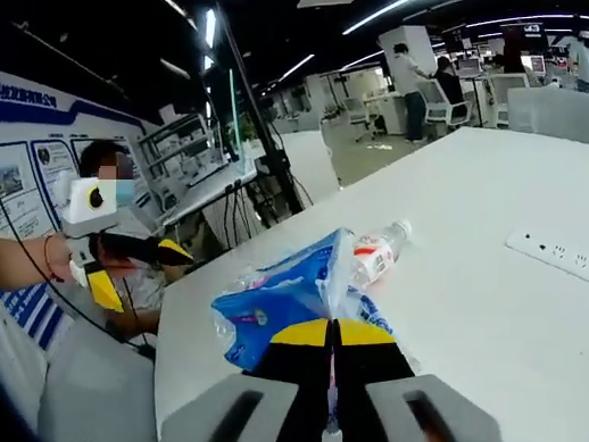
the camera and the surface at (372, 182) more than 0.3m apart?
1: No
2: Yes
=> 2
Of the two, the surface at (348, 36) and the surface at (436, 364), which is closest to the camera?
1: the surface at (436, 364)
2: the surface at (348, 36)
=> 1
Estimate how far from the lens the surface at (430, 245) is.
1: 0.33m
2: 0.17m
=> 1
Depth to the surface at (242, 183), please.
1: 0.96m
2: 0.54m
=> 2
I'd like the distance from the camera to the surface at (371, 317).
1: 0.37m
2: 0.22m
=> 2
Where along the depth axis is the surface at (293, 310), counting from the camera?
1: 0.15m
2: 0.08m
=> 1
